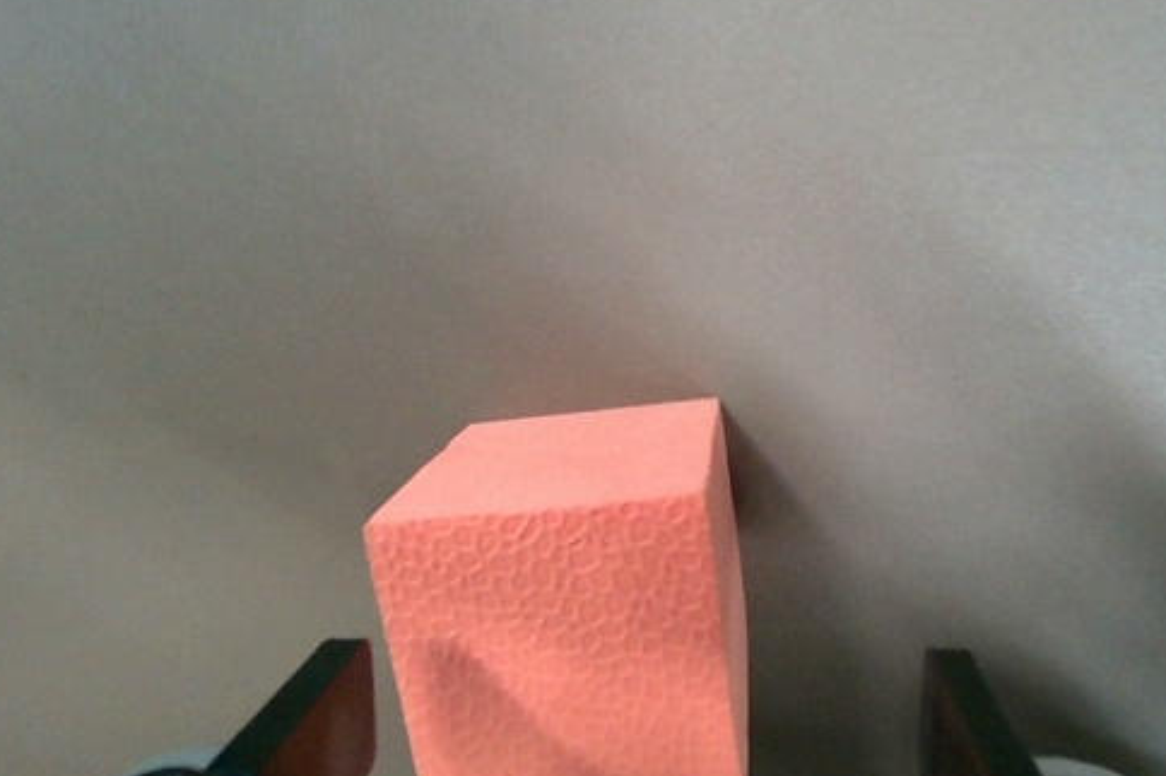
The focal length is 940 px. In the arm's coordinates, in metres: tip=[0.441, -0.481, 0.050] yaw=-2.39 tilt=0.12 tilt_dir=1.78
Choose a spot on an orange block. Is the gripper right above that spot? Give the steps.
Orange block: pixel (552, 565)
Where the gripper would land: (650, 693)
Offset right in the picture ~ -0.014 m
Offset up in the picture ~ 0.029 m
Picture right, in the arm's axes = (cos(yaw), sin(yaw)) = (cos(-2.39), sin(-2.39)) = (-0.731, -0.683)
Picture up, in the arm's axes = (-sin(yaw), cos(yaw)) = (0.683, -0.731)
Move = offset right * picture right + offset up * picture up = -0.014 * (-0.731, -0.683) + 0.029 * (0.683, -0.731) = (0.030, -0.012) m
Goal = tip + move = (0.441, -0.481) + (0.030, -0.012) = (0.471, -0.493) m
Distance to move = sqrt(0.030**2 + (-0.012)**2) = 0.032 m
Lined up (within 0.02 m)? 0.032 >= 0.02, so no
